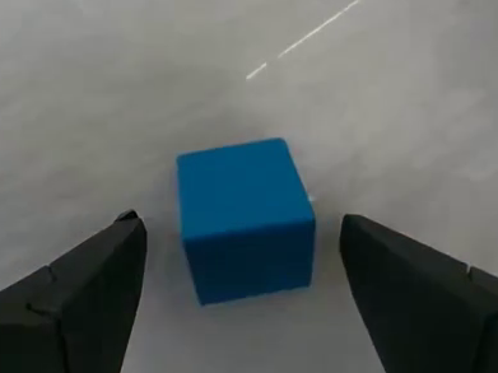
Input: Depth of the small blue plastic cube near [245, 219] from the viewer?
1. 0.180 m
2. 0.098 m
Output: 2. 0.098 m
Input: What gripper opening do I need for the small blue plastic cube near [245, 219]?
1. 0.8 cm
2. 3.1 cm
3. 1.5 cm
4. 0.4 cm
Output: 2. 3.1 cm
